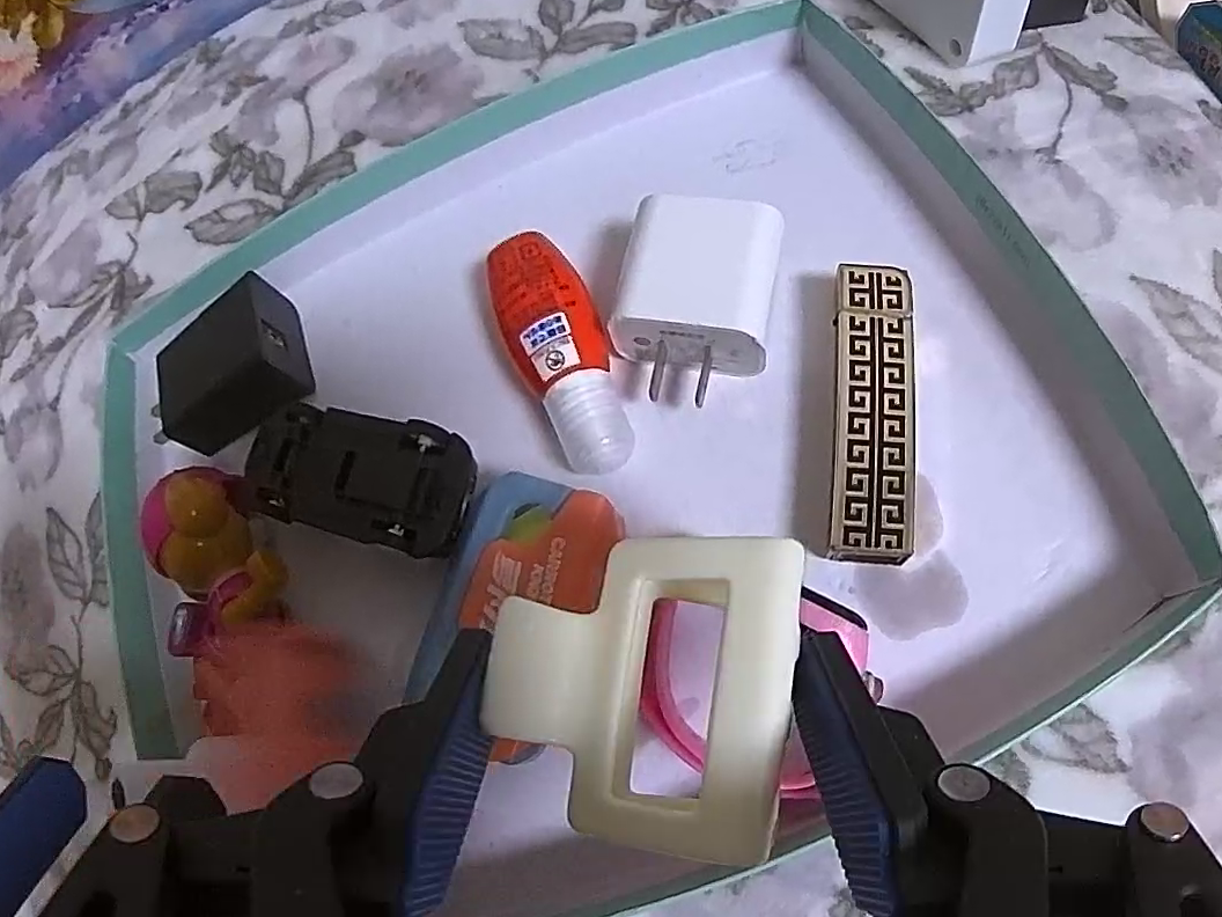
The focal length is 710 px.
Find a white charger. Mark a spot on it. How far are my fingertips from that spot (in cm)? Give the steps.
Where the fingertips would meet: pixel (645, 655), depth ~ 12.9 cm
White charger: pixel (701, 279), depth ~ 17.9 cm
Ahead = object depth - fingertip depth = 17.9 - 12.9 = 5.0 cm
Right of the fingertips ~ 1.5 cm
Down from the fingertips ~ -8.3 cm
Straight-line distance = sqrt(ahead**2 + right**2 + down**2) = sqrt(5.0**2 + 1.5**2 + (-8.3)**2) = 9.8 cm
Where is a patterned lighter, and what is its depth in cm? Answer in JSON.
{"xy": [875, 406], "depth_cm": 17.2}
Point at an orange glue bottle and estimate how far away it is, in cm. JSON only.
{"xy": [552, 337], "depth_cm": 18.8}
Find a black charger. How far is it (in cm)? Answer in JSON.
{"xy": [235, 372], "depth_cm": 19.5}
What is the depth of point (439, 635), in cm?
16.8
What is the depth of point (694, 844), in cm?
9.2
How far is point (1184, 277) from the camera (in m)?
0.186
